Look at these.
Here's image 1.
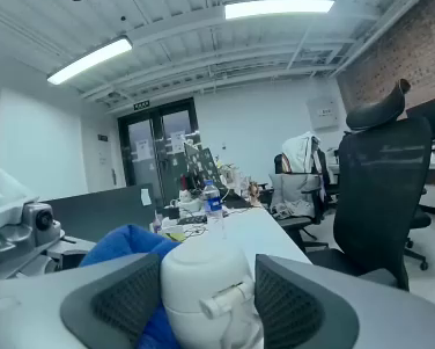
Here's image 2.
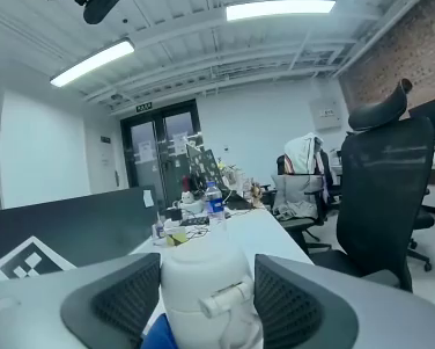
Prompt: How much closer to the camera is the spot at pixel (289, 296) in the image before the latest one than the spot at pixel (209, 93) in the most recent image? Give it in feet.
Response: 11.2

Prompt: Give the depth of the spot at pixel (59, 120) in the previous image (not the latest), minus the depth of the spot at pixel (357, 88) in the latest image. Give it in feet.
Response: -1.7

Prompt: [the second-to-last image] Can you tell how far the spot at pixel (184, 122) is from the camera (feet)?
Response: 12.0

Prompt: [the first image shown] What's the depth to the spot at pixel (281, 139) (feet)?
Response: 10.9

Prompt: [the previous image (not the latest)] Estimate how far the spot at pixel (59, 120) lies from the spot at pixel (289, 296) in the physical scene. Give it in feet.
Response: 10.7

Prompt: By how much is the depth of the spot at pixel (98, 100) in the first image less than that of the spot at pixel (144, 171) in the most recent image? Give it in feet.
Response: 2.8

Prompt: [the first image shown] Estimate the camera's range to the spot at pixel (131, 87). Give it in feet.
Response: 9.6

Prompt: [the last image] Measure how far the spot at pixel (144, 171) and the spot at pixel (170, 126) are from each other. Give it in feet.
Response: 4.0

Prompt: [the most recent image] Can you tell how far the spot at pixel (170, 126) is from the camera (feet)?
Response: 12.3

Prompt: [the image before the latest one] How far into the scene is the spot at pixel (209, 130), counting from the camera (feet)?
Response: 11.5

